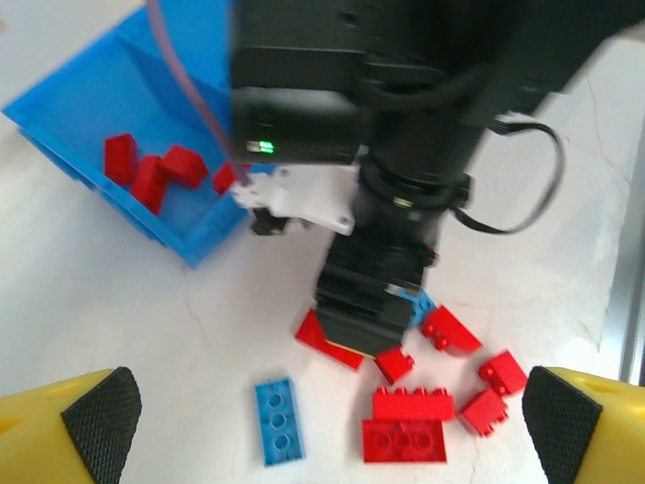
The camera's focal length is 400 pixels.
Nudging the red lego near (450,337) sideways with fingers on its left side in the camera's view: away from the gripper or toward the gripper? away from the gripper
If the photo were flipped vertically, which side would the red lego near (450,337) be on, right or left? right
